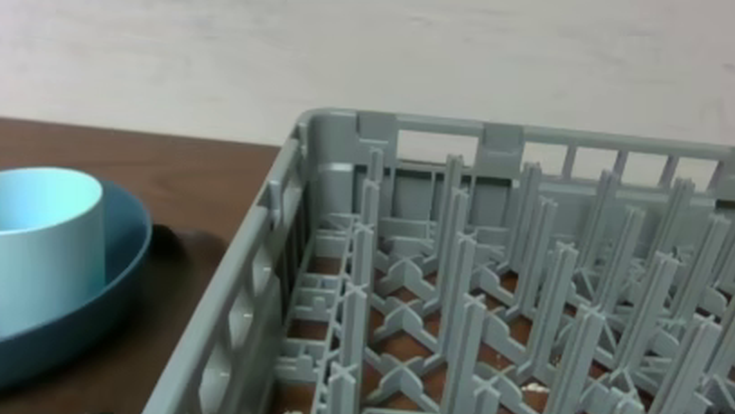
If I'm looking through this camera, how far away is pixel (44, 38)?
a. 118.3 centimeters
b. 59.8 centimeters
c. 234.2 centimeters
b
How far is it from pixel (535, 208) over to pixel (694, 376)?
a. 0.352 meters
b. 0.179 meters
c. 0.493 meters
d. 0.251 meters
b
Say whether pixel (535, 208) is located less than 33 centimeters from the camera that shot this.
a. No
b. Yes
a
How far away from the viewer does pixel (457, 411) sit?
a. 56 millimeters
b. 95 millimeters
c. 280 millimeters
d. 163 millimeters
c
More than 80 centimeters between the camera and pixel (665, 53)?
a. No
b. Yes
a
